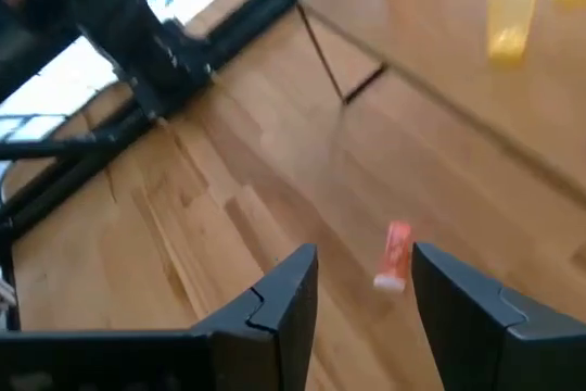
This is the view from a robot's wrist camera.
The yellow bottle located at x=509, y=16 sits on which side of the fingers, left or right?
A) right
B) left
A) right
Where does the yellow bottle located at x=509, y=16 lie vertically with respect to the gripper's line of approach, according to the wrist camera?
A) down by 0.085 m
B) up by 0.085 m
B) up by 0.085 m
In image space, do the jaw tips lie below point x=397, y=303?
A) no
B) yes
A) no
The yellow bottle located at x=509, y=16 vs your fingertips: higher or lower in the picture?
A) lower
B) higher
B) higher
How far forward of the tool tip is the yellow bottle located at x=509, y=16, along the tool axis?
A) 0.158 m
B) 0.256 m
A) 0.158 m
